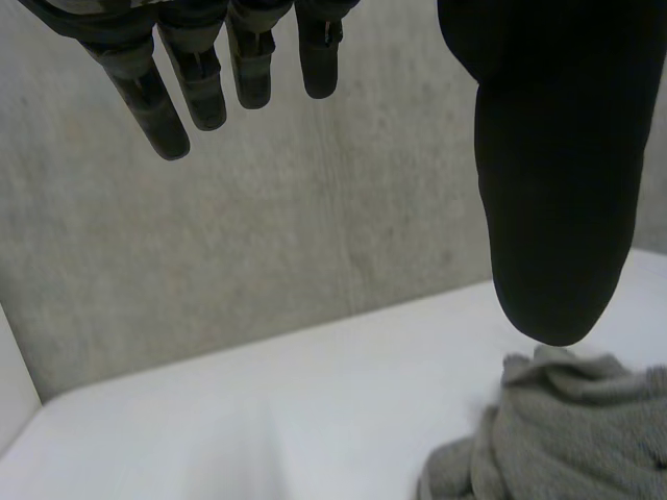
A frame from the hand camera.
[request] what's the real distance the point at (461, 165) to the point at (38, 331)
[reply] 81.1 cm
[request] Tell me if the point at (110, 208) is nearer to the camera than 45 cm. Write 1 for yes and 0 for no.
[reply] 0
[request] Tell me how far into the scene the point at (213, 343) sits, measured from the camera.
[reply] 75.1 cm
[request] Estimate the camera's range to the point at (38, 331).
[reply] 67.5 cm
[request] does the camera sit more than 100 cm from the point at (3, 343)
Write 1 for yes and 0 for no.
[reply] 0
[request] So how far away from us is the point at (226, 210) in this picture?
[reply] 70.6 cm
